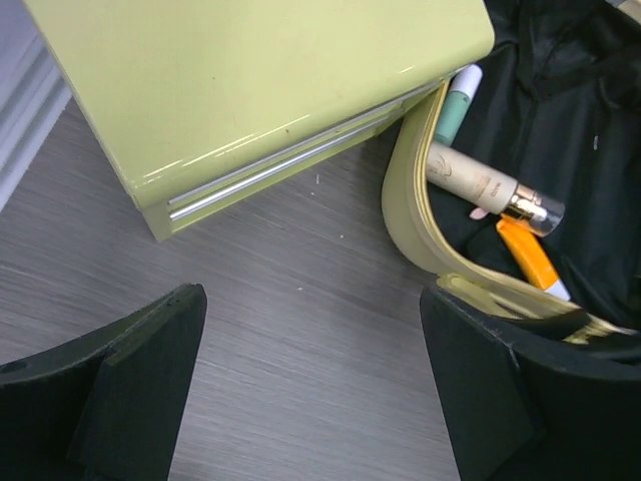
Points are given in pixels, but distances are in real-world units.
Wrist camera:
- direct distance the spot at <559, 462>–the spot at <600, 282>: 0.498m
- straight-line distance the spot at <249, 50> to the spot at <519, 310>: 0.320m
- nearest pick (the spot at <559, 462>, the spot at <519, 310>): the spot at <559, 462>
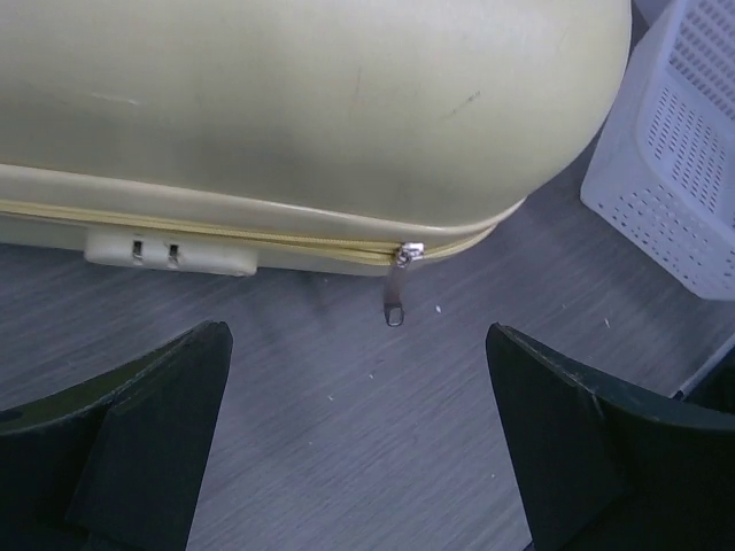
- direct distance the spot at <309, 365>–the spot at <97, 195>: 0.180m
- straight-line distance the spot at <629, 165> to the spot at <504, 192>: 0.256m
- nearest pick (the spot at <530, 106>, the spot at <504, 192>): the spot at <530, 106>
